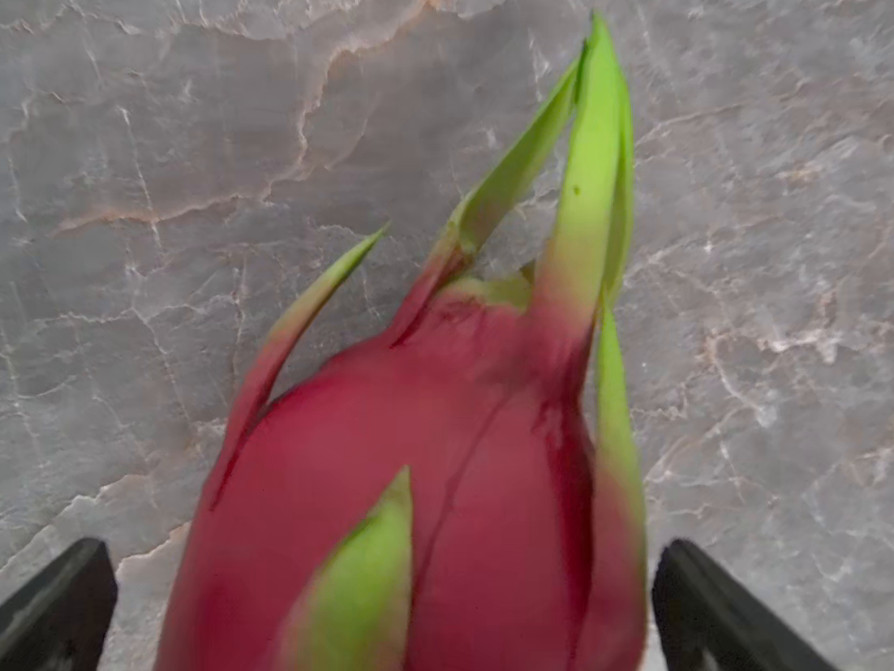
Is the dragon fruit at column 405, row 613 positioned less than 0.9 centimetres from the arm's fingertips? Nope.
